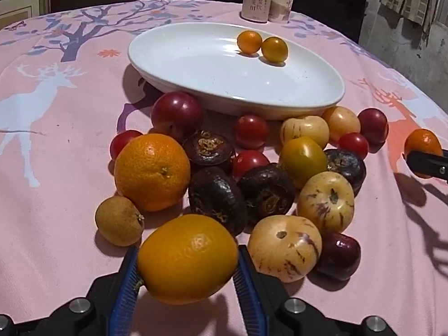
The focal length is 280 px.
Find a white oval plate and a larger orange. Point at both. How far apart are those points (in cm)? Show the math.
White oval plate: at (190, 66), depth ≈ 31.6 cm
Larger orange: at (152, 172), depth ≈ 15.2 cm
Gap across the image ≈ 13.9 cm
Depth gap = 31.6 - 15.2 = 16.4 cm
Total distance = √(gap across the image² + depth gap²) = √(13.9² + 16.4²) = 21.5 cm
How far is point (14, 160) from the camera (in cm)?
19.8
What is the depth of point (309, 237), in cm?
12.7
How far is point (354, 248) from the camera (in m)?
0.13
